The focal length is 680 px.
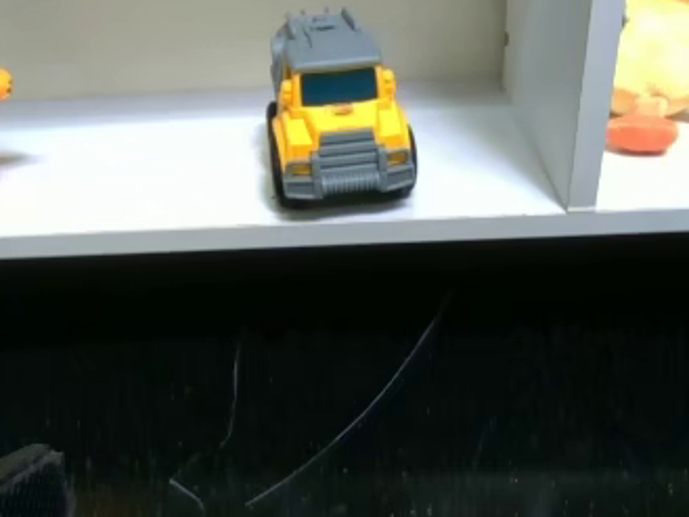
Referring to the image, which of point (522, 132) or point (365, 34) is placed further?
point (522, 132)

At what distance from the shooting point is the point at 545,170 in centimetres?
33.4

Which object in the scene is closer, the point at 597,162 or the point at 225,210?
the point at 597,162

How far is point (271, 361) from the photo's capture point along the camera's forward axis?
1.220 ft

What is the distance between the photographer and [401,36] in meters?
0.449

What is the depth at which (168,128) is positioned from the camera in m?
0.412

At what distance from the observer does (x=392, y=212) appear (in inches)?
12.12

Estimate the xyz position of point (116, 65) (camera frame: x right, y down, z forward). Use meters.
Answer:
(-0.153, -0.129, 0.463)

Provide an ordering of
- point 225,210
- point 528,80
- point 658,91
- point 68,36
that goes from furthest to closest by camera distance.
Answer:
point 68,36 > point 528,80 > point 658,91 > point 225,210

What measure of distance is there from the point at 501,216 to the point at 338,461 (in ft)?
0.434

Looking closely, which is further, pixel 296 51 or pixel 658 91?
pixel 658 91

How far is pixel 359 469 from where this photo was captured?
0.300 meters

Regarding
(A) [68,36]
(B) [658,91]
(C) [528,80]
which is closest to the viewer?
(B) [658,91]

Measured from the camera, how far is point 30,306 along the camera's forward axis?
1.428 feet

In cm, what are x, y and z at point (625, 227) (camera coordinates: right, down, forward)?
(12.5, -1.4, 30.1)

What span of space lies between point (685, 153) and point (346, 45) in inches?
7.12

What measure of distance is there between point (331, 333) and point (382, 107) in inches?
5.80

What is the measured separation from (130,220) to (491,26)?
0.268 m

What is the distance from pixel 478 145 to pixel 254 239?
0.136 m

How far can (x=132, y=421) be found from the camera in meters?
0.336

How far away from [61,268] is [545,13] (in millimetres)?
348

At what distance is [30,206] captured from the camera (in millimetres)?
336

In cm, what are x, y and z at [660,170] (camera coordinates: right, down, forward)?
(15.2, -4.2, 32.5)
